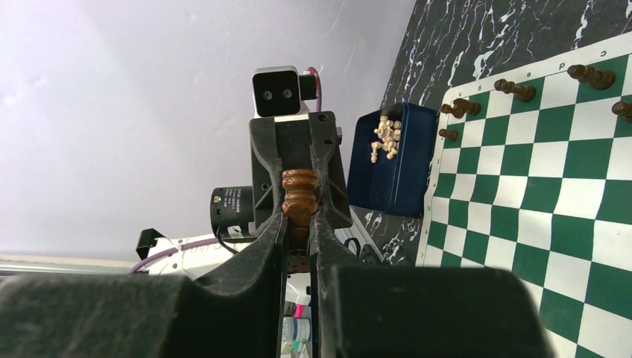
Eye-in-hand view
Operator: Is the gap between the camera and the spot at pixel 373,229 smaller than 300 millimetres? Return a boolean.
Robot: False
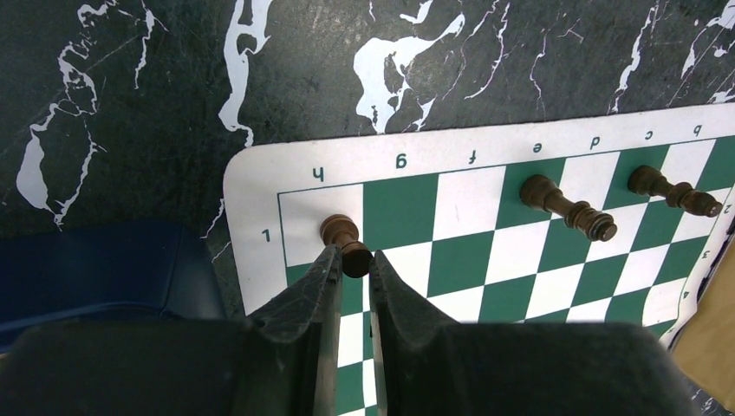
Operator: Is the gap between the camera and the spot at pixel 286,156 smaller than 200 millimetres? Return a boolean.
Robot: True
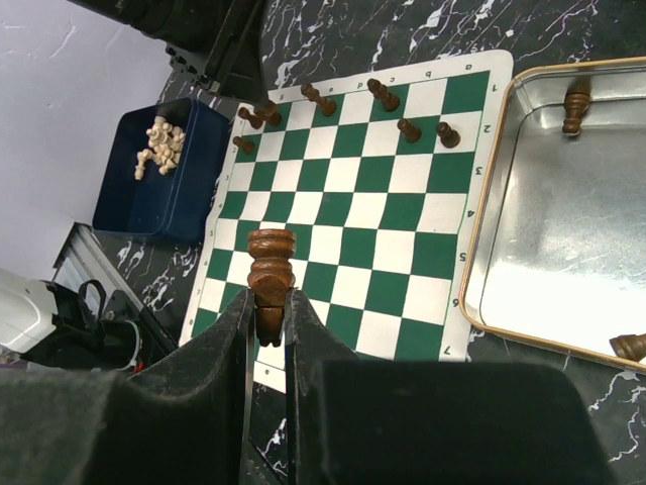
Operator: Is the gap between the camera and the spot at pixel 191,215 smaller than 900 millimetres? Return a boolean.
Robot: True
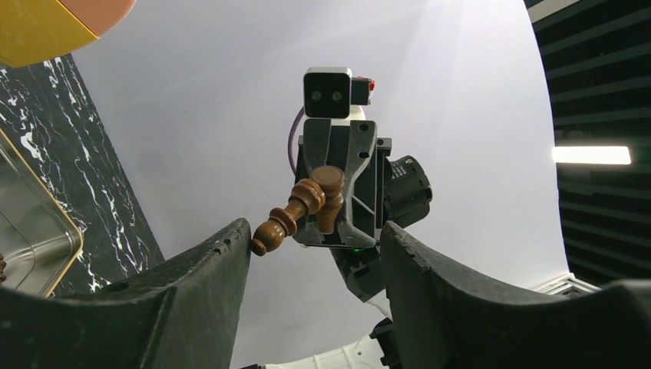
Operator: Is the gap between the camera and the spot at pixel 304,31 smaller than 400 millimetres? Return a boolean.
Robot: False
